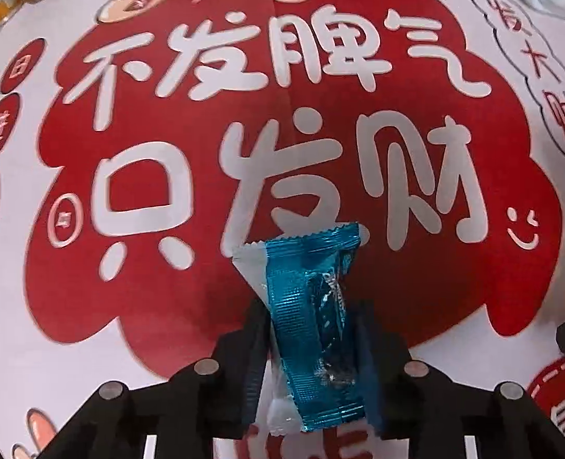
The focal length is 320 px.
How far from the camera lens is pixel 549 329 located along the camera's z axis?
0.126 m

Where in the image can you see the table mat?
[412,4]

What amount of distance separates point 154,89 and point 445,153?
0.550ft

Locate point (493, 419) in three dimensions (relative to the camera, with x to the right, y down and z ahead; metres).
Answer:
(0.052, 0.048, 0.057)

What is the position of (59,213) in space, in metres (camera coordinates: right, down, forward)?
(-0.124, -0.009, 0.146)

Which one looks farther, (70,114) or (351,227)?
(70,114)

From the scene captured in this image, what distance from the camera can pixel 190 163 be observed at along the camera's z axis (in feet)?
0.497

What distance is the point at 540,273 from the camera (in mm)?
134

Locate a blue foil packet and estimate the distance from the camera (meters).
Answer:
(316, 321), 0.110 meters

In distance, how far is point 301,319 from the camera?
0.111 meters

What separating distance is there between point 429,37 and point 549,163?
0.390 feet

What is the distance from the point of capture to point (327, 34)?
17.4 cm

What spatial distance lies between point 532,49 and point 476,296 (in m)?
0.229

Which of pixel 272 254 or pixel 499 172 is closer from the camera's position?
pixel 272 254

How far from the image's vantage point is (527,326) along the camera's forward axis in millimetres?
127

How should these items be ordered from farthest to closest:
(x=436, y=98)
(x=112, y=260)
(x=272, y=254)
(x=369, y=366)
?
(x=436, y=98) → (x=112, y=260) → (x=272, y=254) → (x=369, y=366)

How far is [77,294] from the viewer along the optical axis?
13.5 cm

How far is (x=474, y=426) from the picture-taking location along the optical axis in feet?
0.197

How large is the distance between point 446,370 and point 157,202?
158 millimetres
